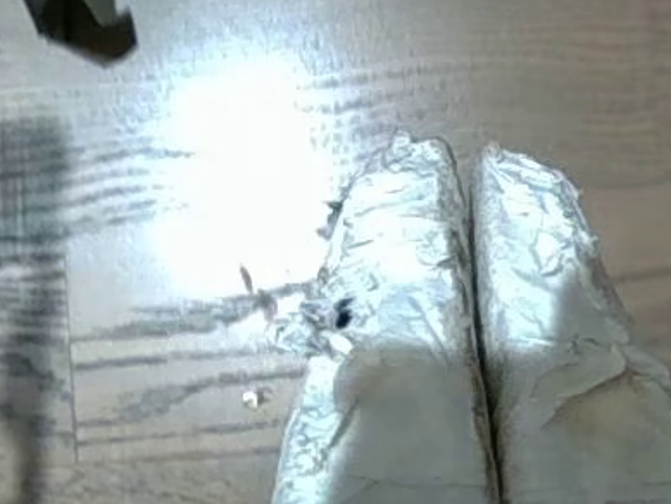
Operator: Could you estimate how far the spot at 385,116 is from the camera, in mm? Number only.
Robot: 600
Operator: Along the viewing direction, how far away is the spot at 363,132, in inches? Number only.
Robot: 23.7
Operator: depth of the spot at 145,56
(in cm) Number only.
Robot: 61.4
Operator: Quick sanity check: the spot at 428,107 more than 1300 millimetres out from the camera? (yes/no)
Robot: no
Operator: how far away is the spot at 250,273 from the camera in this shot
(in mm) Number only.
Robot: 601
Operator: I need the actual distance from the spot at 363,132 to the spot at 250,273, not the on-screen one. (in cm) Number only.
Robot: 9.7
